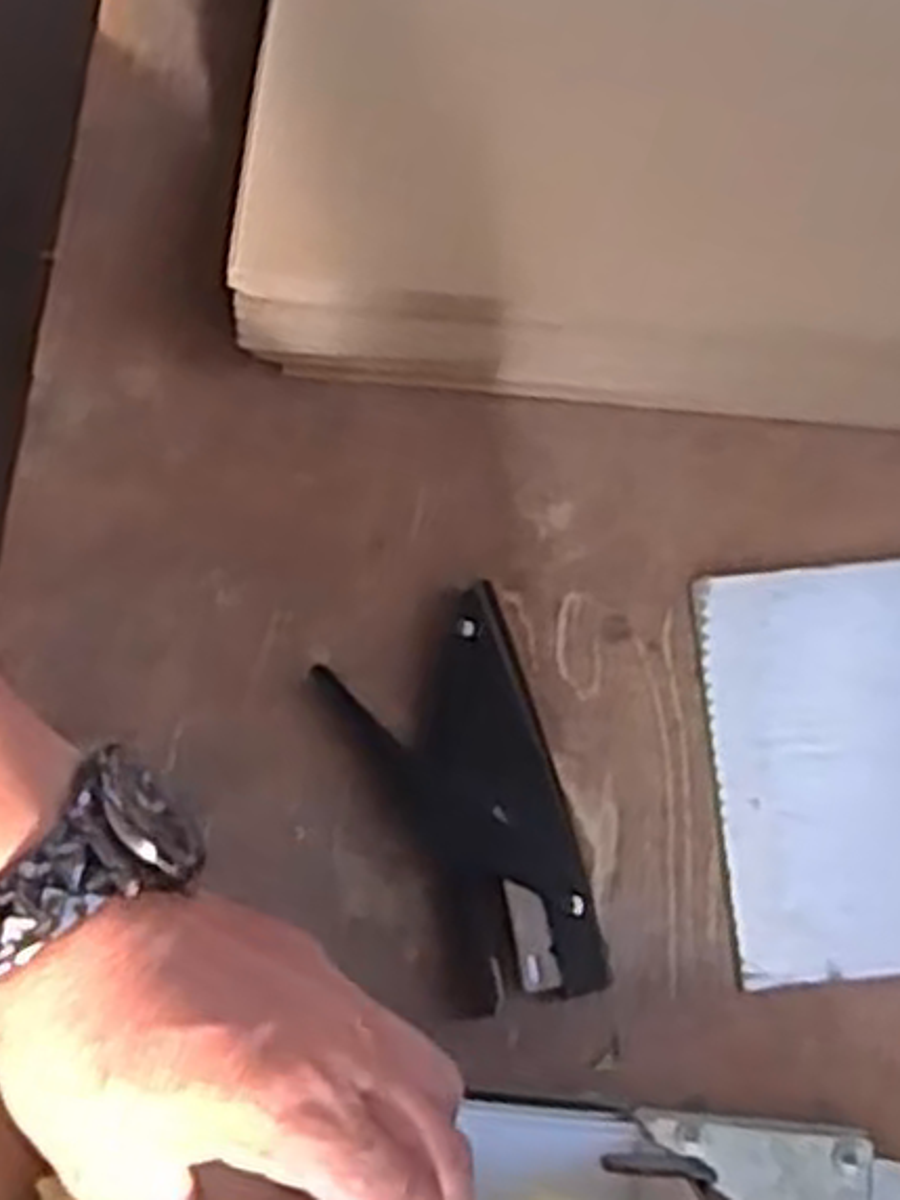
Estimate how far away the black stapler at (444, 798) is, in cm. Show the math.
Endpoints: (447, 610), (610, 983)
Real size: about 15.1 cm
Size in pixels = sqrt((610 - 447)^2 + (983 - 610)^2) = 407 px
Focal length: about 1480 px
Depth = focal length * real size / size in pixels = 1480 * 15.1 / 407 = 54.9 cm
